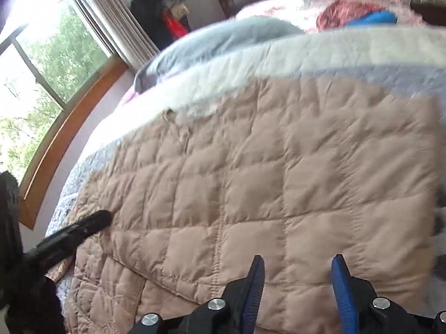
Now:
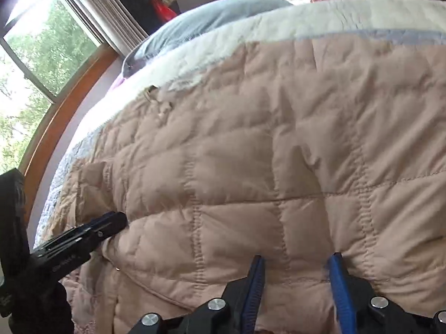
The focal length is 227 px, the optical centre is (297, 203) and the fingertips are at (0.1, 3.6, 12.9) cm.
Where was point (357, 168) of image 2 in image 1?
[349, 189]
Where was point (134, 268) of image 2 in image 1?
[161, 274]
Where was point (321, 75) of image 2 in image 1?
[323, 119]
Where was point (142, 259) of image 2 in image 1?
[168, 267]
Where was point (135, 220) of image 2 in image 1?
[155, 230]
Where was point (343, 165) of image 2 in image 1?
[338, 187]
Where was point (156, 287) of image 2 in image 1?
[180, 290]
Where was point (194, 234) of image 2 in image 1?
[216, 246]
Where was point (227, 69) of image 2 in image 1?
[241, 103]
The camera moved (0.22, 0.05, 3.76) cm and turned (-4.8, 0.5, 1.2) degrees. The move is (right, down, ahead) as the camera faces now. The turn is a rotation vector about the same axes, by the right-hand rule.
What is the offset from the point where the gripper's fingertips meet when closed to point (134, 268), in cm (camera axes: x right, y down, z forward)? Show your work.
Match in image 1: (161, 274)
Lens distortion: too large to triangulate
Estimated depth ≈ 13.8 cm
Right of the camera ≈ -12.6 cm
Down from the camera ≈ 5.1 cm
From the fingertips = (right, down, depth) - fingertips = (-12.6, 5.1, 13.8) - (0.1, 3.6, 12.9) = (-12.7, 1.5, 0.9) cm
Between the fingers? no
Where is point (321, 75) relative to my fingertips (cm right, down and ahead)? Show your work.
Match in image 1: (323, 119)
Lens distortion: too large to triangulate
Estimated depth ≈ 14.0 cm
Right of the camera ≈ 1.6 cm
Down from the camera ≈ -8.9 cm
From the fingertips = (right, down, depth) - fingertips = (1.6, -8.9, 14.0) - (0.1, 3.6, 12.9) = (1.5, -12.5, 1.1) cm
Between the fingers? no
